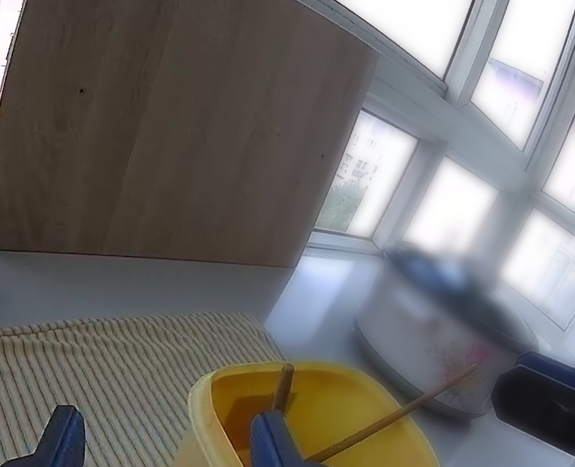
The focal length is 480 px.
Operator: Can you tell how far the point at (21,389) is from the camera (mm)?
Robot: 324 mm
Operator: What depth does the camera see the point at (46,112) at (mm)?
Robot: 471 mm
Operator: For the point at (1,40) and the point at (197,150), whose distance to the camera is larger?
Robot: the point at (197,150)
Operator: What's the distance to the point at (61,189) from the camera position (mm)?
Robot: 521 mm
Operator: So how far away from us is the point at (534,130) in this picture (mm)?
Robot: 1594 mm
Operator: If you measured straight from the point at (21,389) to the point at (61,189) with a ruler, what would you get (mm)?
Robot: 272 mm
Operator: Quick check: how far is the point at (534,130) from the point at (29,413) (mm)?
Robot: 1782 mm
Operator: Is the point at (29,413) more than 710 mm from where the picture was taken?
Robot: no
